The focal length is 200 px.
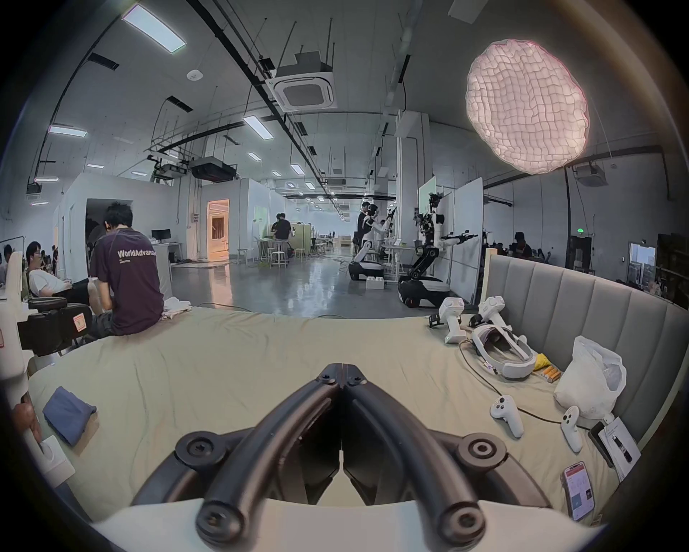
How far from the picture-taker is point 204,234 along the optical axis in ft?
20.397

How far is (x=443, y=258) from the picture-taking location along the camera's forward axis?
3.535 meters

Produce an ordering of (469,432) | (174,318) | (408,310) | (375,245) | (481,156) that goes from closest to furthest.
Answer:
(469,432), (174,318), (408,310), (375,245), (481,156)

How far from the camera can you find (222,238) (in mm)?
6623

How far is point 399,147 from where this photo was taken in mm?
5262

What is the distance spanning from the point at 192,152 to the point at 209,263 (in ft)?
13.138

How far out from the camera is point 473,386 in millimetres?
471

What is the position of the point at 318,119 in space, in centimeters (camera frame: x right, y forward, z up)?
(-82.5, 517.9, 496.9)

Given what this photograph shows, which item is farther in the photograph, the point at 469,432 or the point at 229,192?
the point at 229,192

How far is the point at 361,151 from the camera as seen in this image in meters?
6.820

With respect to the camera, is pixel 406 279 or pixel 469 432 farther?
pixel 406 279

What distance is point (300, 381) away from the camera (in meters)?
0.527

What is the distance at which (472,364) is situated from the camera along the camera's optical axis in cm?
57.7

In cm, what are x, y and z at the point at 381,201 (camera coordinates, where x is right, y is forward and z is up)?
(129.8, 689.3, 267.1)

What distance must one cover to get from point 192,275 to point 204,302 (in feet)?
8.089

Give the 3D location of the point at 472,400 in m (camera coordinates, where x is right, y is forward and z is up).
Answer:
(0.349, 0.419, -0.338)

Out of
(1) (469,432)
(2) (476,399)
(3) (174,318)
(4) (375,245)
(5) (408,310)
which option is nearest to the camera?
(1) (469,432)

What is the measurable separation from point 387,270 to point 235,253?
5.246 meters

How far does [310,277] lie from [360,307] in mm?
1996

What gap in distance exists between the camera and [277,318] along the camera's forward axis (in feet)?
3.178

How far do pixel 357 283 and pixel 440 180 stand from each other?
5.076m

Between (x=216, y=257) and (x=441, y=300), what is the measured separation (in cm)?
725.8

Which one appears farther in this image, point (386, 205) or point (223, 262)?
point (386, 205)
